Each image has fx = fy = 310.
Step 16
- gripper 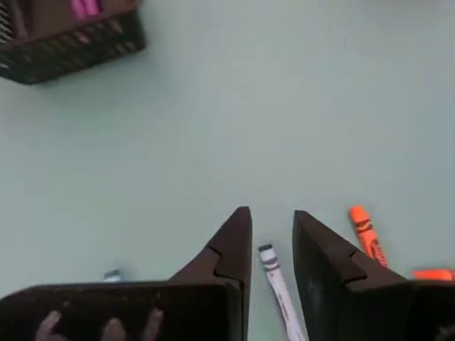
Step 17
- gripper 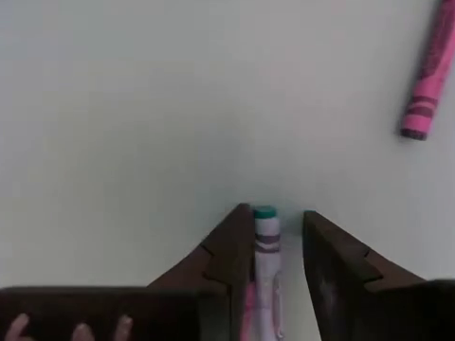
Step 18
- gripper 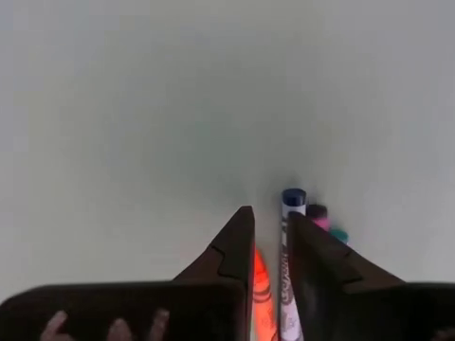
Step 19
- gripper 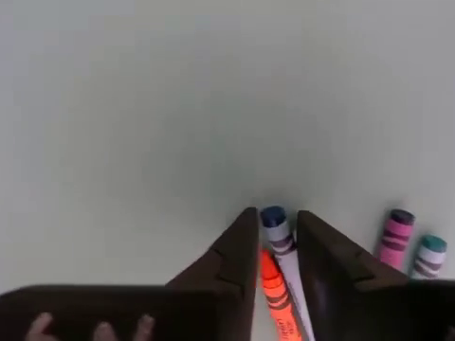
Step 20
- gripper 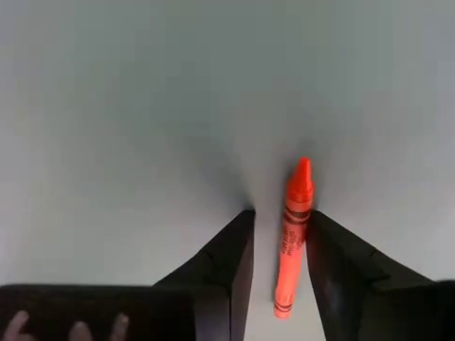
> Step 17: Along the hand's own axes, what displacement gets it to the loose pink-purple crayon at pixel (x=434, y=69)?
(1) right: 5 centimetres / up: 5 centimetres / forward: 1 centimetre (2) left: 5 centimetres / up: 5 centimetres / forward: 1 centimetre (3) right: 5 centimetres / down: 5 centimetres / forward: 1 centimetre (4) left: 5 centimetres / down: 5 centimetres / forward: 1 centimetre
1
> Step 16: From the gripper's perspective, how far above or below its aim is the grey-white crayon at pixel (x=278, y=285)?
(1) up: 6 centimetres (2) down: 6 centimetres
2
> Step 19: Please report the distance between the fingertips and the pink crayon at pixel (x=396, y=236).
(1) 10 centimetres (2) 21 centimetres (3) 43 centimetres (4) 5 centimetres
4
